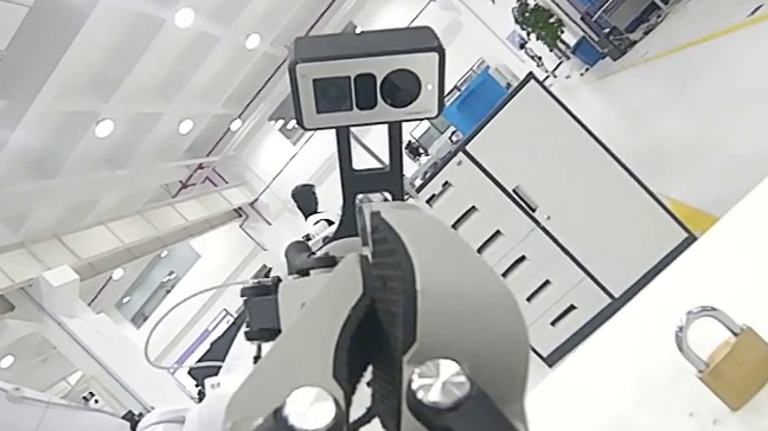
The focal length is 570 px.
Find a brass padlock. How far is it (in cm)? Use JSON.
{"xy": [742, 362], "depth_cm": 34.1}
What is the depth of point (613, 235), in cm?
212.8
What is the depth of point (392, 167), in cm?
28.8
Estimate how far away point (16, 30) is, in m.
3.653
